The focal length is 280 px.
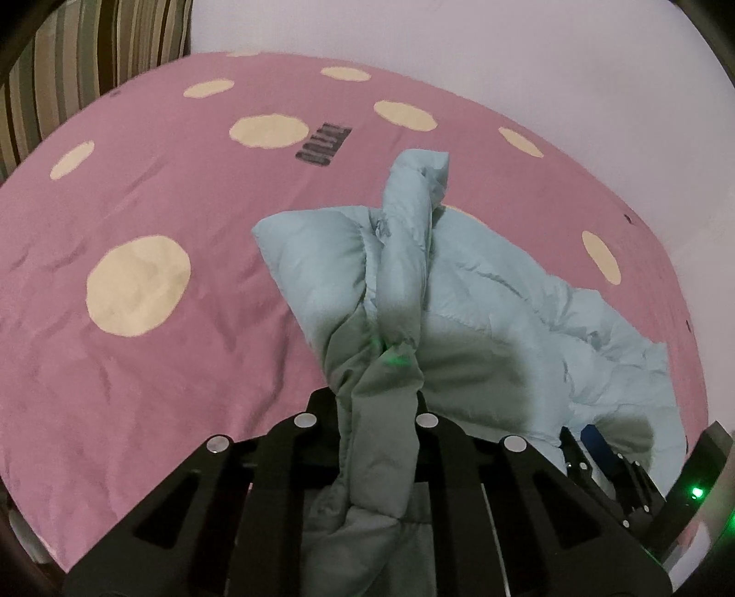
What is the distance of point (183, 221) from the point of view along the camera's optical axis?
8.07 inches

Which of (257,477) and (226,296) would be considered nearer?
(257,477)

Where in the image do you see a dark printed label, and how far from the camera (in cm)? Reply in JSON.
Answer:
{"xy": [322, 148], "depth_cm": 29.6}

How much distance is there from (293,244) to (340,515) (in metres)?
0.13

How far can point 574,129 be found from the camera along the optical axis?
0.48 m

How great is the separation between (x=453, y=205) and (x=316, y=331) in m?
0.23

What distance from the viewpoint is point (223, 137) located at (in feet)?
0.92

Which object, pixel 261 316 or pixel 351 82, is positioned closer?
pixel 261 316

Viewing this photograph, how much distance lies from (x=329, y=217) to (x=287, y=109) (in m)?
0.31

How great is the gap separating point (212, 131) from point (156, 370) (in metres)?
0.31

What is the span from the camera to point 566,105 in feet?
1.47

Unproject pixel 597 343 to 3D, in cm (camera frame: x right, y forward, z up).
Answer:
(19.2, 17.6, -3.7)

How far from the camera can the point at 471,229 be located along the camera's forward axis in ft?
0.64

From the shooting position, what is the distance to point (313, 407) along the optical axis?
8.8 cm

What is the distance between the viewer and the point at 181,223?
203mm

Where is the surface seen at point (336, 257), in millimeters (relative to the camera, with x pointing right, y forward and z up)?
(-15, 140, 20)

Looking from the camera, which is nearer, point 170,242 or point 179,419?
point 179,419

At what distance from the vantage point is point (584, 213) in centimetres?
38.7
